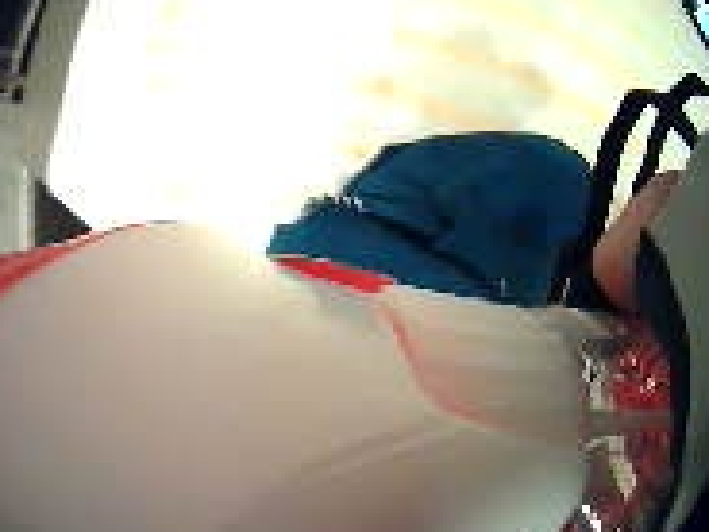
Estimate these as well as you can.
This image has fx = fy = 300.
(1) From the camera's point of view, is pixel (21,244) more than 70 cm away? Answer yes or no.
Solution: Yes.
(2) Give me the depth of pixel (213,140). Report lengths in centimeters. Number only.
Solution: 32.6
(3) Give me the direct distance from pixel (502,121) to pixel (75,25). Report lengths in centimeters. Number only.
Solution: 87.9
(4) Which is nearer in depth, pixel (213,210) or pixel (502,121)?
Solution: pixel (502,121)
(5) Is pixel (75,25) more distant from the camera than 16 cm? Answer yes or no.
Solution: Yes.
